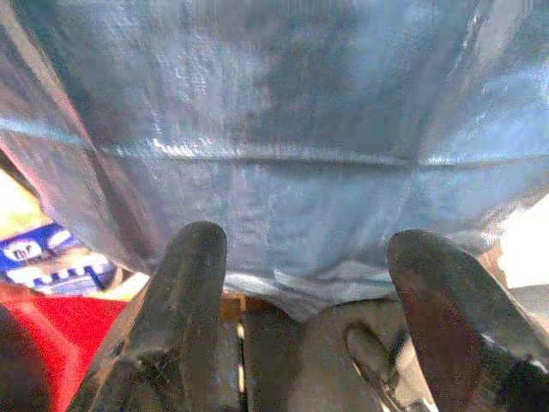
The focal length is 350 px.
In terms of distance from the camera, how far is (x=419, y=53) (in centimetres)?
19.0

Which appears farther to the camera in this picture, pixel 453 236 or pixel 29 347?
pixel 453 236

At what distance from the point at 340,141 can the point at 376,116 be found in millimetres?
28

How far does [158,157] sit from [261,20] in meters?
0.123

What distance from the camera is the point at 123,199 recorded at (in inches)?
11.59

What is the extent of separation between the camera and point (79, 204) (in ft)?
1.054

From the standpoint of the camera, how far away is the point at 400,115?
224mm

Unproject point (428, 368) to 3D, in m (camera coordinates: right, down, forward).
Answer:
(0.035, 0.038, 0.080)

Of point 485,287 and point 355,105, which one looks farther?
point 355,105

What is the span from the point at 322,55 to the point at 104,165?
17.6 centimetres

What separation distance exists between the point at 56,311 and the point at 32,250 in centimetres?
42.2

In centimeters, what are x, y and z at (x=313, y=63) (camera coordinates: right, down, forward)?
(2.0, -7.5, 18.9)

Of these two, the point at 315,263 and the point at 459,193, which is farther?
the point at 315,263

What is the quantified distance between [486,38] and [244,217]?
208mm

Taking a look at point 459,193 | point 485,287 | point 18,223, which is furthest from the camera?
point 18,223

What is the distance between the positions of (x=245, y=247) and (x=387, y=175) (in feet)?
0.497

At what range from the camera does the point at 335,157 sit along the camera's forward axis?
9.84 inches

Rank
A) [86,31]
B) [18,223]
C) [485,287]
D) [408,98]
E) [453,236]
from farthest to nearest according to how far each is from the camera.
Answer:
1. [18,223]
2. [453,236]
3. [408,98]
4. [86,31]
5. [485,287]

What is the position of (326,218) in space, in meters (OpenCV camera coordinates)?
(0.044, 0.013, 0.309)

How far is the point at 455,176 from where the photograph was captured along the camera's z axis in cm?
28.2

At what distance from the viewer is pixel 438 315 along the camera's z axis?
2.87 inches

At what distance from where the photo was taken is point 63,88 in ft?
0.665

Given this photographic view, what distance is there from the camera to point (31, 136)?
0.821 ft
